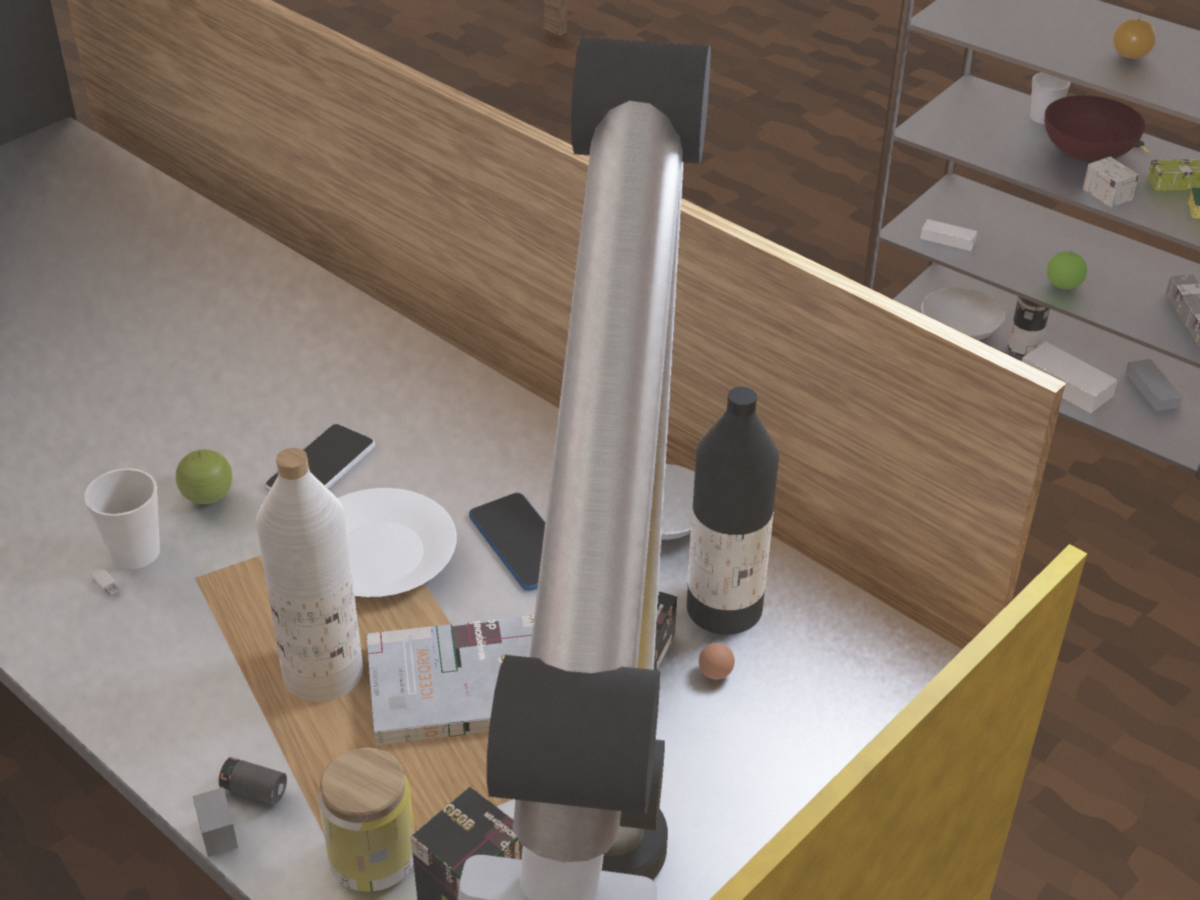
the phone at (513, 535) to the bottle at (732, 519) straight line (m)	0.33
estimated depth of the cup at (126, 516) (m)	1.86
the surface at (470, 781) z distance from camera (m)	1.70
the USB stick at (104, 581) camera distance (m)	1.90
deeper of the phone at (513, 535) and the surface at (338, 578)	phone at (513, 535)
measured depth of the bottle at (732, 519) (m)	1.75
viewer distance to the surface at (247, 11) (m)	2.31
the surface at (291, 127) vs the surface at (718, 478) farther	surface at (291, 127)
